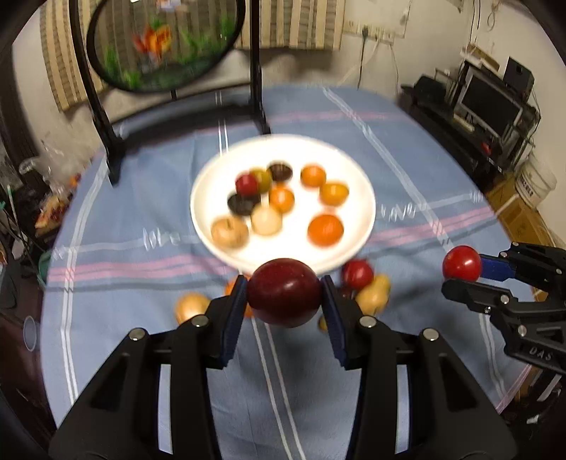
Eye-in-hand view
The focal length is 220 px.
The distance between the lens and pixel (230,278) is twenty-five centimetres.
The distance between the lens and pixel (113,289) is twenty-two centimetres.
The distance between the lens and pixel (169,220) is twenty-nine centimetres.
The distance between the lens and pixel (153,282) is twenty-four centimetres.
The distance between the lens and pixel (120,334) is nineteen centimetres.
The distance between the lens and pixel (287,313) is ten centimetres.
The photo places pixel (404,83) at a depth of one hundred centimetres.
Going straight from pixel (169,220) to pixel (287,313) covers twenty-six centimetres.
